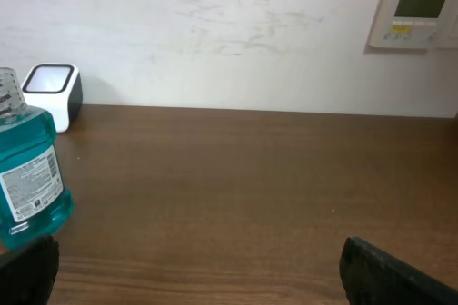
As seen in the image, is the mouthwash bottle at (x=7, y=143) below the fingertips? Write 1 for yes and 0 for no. 0.
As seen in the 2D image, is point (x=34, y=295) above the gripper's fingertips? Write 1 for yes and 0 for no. 0.
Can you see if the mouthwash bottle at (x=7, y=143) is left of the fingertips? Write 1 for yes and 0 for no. 1
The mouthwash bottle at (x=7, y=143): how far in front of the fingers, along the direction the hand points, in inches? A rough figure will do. Along where the gripper points, the separation between its tips and the mouthwash bottle at (x=7, y=143) is 6 inches.
